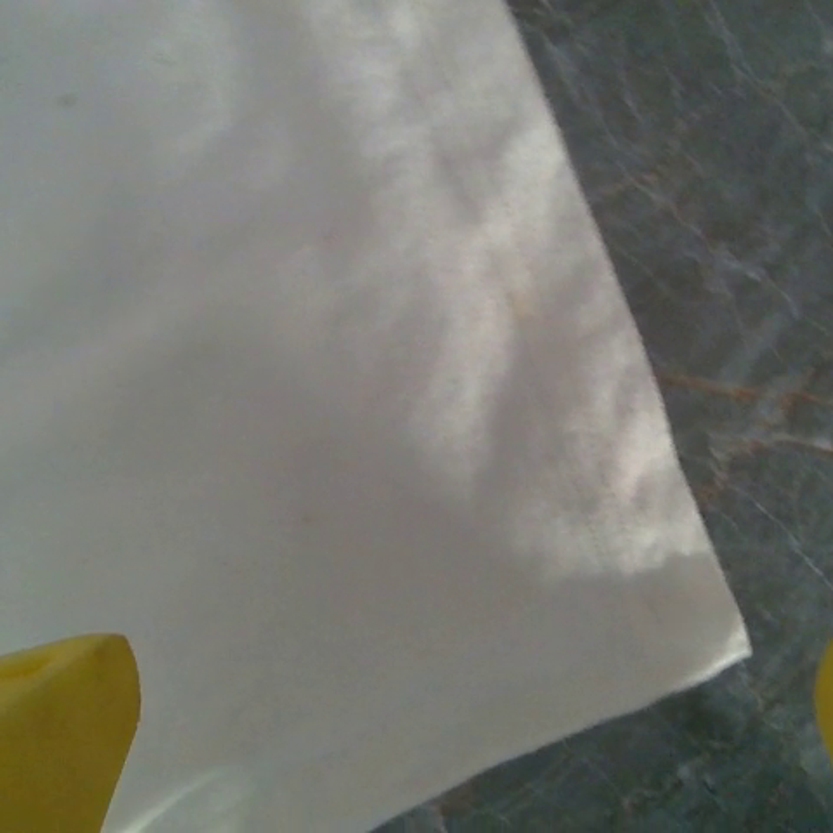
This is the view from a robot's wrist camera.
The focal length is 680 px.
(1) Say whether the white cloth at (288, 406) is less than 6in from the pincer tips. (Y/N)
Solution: Y
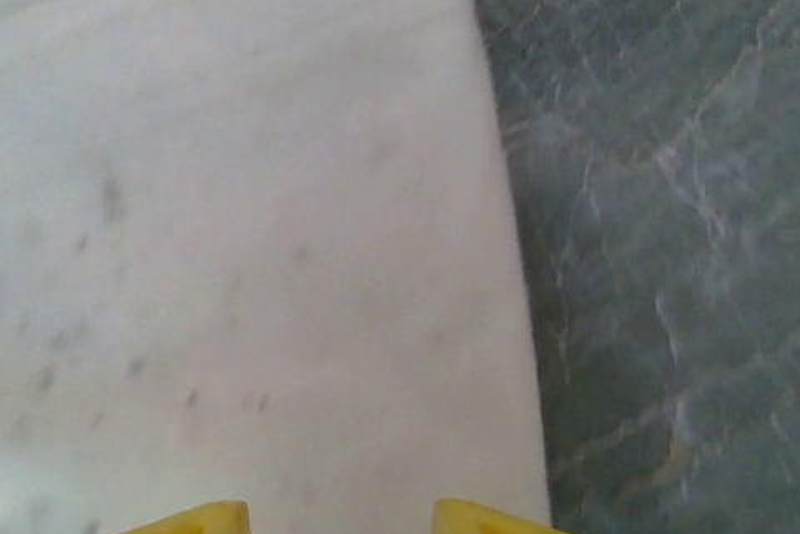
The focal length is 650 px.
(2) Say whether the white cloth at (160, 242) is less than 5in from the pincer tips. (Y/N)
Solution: Y
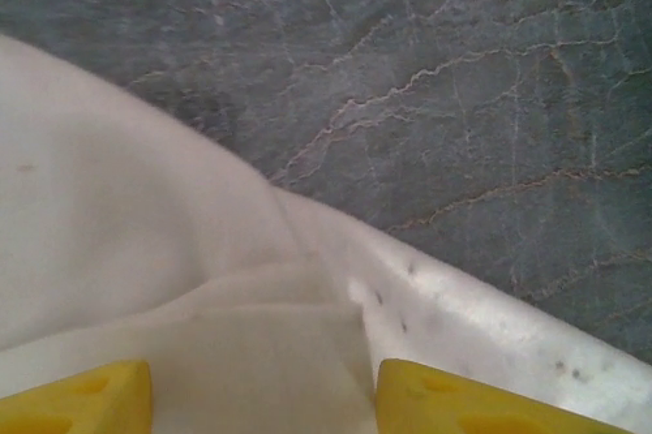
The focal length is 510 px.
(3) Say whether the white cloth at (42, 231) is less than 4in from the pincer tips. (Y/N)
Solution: Y
